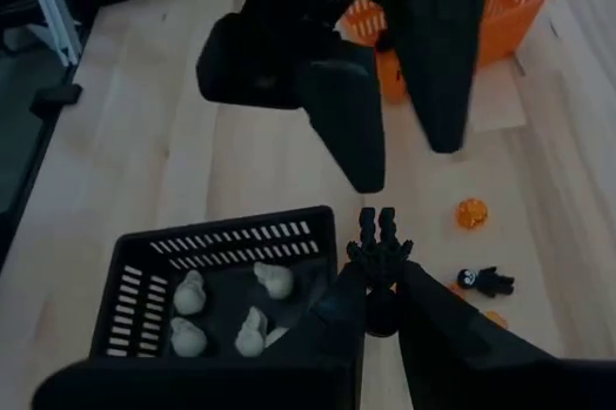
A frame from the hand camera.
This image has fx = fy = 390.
The true width of the orange ball at (470,209) is 20 mm.
A string stretched from the orange bin at (509,19) to the orange ball at (470,209) would measure 155 mm.
